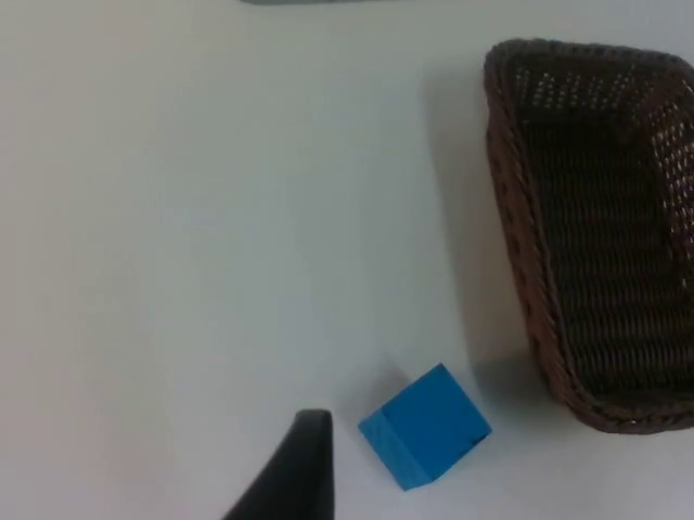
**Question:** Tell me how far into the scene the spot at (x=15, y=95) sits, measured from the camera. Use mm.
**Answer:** roughly 450 mm

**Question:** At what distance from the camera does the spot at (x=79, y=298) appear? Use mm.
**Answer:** roughly 404 mm

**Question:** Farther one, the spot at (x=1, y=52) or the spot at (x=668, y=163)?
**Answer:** the spot at (x=668, y=163)

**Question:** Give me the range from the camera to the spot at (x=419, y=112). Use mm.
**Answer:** roughly 537 mm

